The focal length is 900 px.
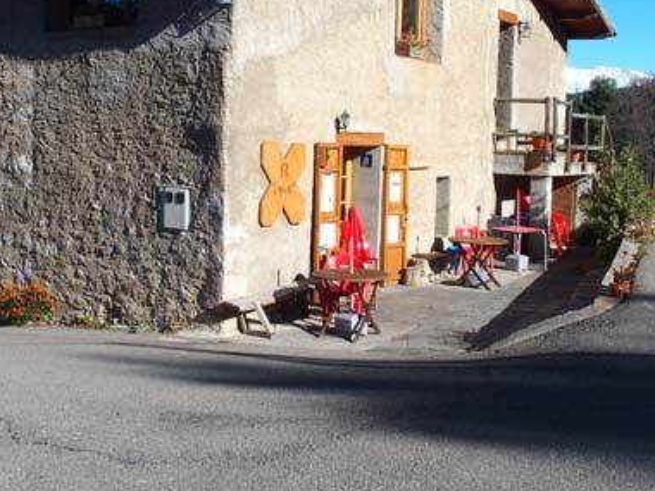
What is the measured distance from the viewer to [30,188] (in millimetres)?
11123

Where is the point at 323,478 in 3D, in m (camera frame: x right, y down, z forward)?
(-0.02, 1.14, 4.58)

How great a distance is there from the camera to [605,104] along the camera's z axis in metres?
51.7

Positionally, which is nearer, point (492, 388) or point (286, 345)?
point (492, 388)

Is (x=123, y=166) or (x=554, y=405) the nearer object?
(x=554, y=405)

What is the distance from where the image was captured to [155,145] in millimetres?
9968

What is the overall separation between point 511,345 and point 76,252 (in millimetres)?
5221

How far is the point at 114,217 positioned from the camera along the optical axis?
34.0ft

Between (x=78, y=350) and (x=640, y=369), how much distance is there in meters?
5.19

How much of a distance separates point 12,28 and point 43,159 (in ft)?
5.91

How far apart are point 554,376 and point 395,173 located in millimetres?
6038

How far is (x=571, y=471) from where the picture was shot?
464cm

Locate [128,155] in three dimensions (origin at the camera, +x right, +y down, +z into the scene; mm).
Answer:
(-2274, -1025, 10204)

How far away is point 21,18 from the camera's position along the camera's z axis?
1112cm

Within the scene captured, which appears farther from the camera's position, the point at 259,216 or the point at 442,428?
the point at 259,216

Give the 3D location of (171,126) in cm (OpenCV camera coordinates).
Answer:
(-172, -131, 981)

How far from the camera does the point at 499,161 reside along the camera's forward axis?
16.5 meters

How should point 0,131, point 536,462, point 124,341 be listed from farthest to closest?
point 0,131, point 124,341, point 536,462

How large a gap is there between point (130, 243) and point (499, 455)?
6.29 m

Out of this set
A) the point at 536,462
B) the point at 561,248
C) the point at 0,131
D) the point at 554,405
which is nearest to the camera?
the point at 536,462

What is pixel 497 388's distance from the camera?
657 centimetres

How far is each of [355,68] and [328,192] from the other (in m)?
1.64

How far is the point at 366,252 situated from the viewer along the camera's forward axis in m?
11.5
